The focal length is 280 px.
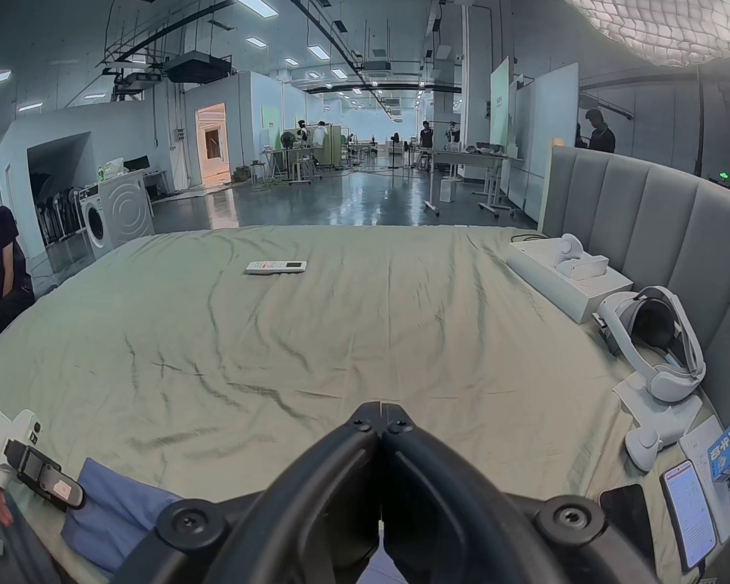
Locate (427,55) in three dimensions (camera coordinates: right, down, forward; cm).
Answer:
(149.6, -595.6, 518.5)

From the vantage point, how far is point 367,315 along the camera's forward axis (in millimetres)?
511

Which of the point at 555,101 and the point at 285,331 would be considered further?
the point at 555,101

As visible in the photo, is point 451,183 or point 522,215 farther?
point 451,183

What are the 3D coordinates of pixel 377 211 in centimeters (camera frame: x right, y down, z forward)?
(15.4, -99.2, 331.3)

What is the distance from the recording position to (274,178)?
589.5 cm

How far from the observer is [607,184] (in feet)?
1.70

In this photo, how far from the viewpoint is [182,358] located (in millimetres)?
401

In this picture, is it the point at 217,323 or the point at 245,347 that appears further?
the point at 217,323

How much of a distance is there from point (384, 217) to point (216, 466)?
3.00m

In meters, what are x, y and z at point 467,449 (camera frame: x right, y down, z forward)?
(0.116, 0.182, 0.272)

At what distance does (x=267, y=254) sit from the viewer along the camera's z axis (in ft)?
2.59

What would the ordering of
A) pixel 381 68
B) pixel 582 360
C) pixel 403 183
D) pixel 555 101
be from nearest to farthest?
1. pixel 582 360
2. pixel 555 101
3. pixel 403 183
4. pixel 381 68

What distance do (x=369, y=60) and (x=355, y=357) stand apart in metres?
8.01

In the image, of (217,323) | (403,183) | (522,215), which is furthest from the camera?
(403,183)

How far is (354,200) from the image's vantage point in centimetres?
387.4

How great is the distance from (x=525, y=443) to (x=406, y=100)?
24.029ft

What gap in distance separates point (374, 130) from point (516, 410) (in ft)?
22.91

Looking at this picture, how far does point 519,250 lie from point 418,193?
150.89 inches

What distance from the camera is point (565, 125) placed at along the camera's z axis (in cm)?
184.9

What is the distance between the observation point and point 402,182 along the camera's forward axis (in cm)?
499.0

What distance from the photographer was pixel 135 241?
1067 millimetres

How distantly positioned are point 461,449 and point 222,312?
49.3 cm
